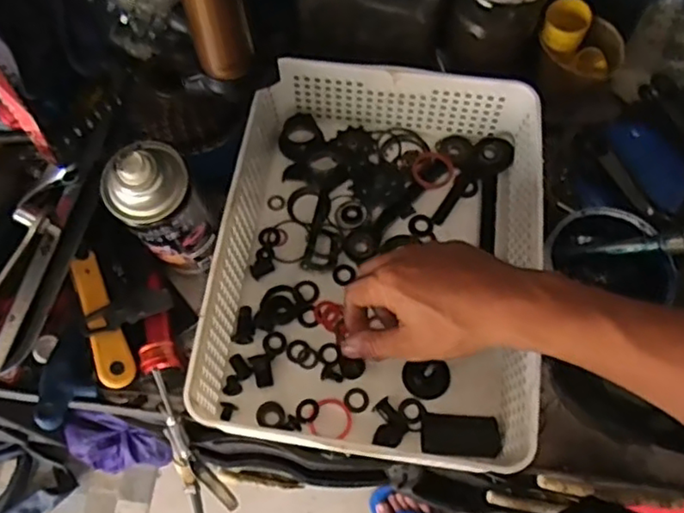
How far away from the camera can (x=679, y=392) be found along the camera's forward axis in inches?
14.59

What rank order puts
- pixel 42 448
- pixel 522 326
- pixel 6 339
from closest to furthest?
pixel 522 326, pixel 6 339, pixel 42 448

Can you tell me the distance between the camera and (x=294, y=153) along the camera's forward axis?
0.612m

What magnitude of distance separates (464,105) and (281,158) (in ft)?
0.586

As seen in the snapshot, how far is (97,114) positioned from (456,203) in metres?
0.333

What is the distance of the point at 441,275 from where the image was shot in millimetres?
422

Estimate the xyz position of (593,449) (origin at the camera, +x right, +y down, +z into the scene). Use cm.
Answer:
(21.2, 16.3, 53.5)

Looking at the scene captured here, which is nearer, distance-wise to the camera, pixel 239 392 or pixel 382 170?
pixel 239 392

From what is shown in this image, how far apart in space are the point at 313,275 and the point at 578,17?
33.4 centimetres

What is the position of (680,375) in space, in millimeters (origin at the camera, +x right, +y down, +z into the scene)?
(194, 68, 366)

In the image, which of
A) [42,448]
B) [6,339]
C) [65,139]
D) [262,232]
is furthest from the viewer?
[42,448]

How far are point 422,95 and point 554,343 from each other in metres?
0.277

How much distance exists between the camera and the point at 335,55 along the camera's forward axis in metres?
0.586

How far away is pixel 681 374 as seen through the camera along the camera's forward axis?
1.196 feet

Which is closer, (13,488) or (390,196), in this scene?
(390,196)

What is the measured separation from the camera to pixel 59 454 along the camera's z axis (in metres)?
1.261

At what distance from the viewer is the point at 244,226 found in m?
0.559

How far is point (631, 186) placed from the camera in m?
0.571

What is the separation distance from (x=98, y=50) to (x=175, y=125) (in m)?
0.129

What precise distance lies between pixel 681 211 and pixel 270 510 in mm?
1013

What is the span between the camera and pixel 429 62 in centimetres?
57.3

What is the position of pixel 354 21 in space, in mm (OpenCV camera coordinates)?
(10, -206, 549)

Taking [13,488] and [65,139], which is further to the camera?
[13,488]
